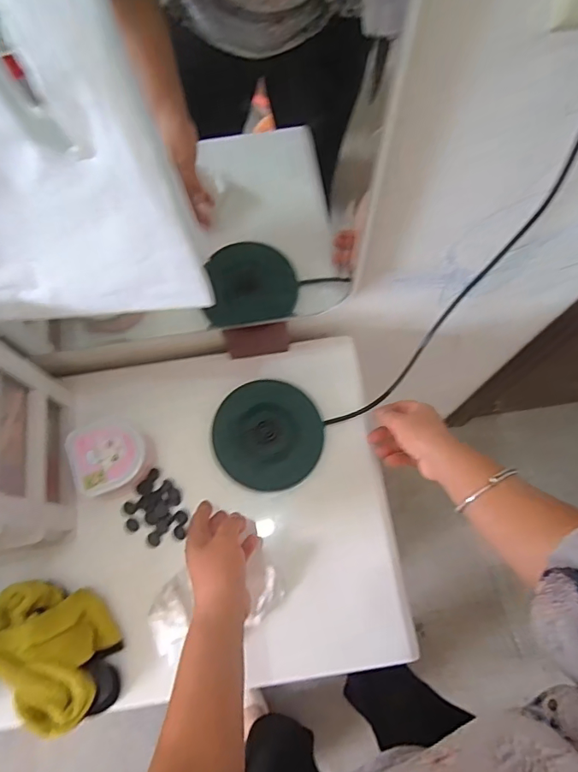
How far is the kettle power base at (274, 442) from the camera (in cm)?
61.3
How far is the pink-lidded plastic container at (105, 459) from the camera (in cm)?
58.7
